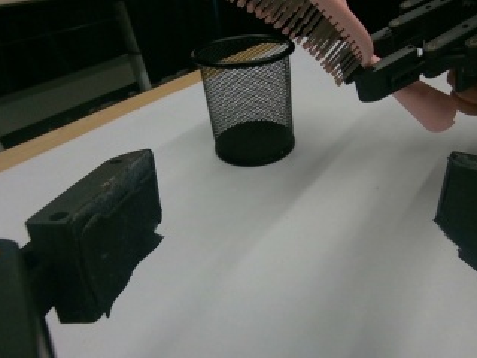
If I'm looking through this camera, how far away is the white table @ (297, 252) in millimeters?
Approximately 223 millimeters

How wide is the cup @ (249, 96) from the gripper's point of view in millimeters?
Approximately 77 millimeters

Please estimate the real-world length of the cup @ (249, 96), taking its longest visible dimension. Give it in millimeters.
Approximately 125 millimeters

Find the distance between the cup @ (249, 96) and the camera. Give it in millimeters.
Approximately 272 millimeters

